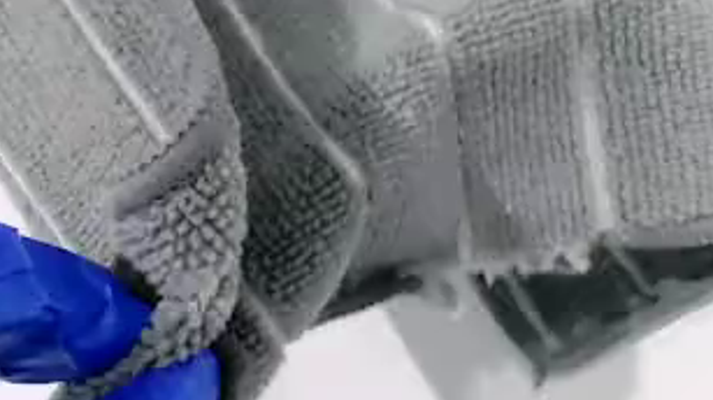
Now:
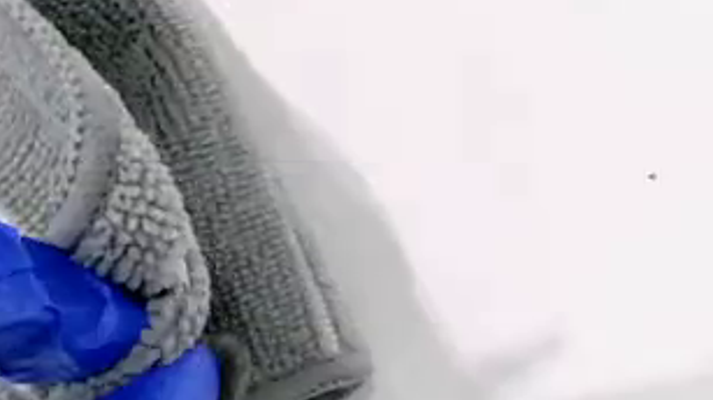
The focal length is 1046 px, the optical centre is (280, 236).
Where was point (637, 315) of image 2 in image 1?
out of view
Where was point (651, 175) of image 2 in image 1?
out of view
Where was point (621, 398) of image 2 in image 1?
out of view
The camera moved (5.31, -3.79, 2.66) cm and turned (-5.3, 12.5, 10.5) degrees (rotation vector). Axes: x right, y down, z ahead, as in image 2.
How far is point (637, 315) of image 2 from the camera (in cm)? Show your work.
Match in image 1: out of view, so can't triangulate
Depth ≈ 15.6 cm
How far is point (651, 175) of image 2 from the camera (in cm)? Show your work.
Match in image 1: out of view, so can't triangulate
Depth ≈ 15.1 cm
